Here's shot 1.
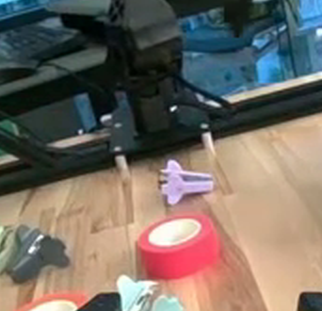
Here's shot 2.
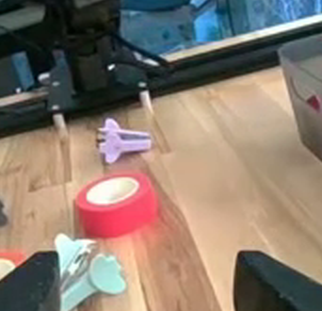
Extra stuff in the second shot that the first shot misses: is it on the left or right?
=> Right.
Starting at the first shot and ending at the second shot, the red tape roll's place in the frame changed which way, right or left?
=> Left.
